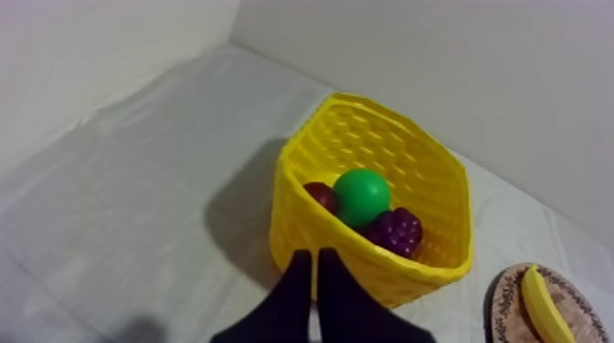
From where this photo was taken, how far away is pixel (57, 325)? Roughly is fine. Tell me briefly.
The range from the camera to pixel (57, 325) is 8 inches.
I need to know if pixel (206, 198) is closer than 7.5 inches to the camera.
nope
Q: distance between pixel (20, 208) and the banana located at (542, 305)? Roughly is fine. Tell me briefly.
The Euclidean distance from pixel (20, 208) to the banana located at (542, 305) measures 23 inches.
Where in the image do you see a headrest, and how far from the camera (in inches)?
No headrest in view, so I can't say.
